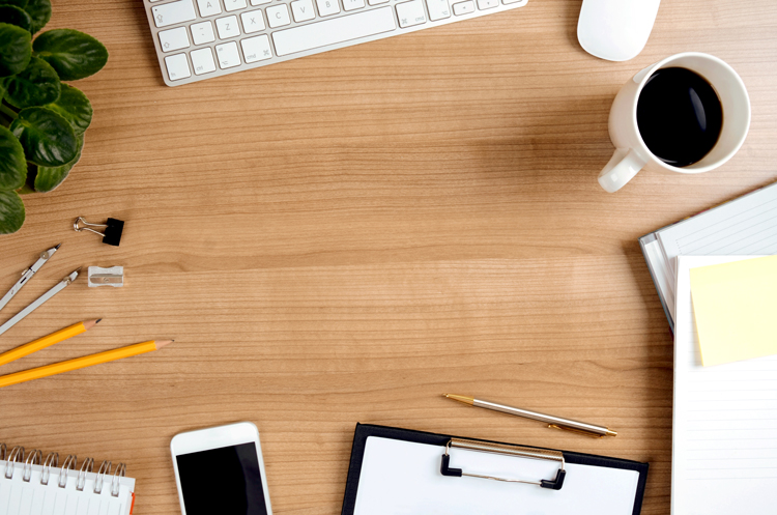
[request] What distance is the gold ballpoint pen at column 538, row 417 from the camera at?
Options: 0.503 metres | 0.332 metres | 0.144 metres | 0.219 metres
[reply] 0.503 metres
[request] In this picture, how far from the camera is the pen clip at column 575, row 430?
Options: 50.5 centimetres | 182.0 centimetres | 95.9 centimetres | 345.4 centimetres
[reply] 50.5 centimetres
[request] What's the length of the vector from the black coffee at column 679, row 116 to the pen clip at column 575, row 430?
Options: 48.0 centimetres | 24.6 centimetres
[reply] 24.6 centimetres
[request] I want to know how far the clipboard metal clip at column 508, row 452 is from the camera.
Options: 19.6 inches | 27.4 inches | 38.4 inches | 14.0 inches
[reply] 19.6 inches
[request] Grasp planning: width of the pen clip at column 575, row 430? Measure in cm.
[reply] 0.3 centimetres
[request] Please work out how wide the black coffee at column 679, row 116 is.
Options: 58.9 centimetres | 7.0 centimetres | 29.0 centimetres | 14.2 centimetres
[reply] 7.0 centimetres
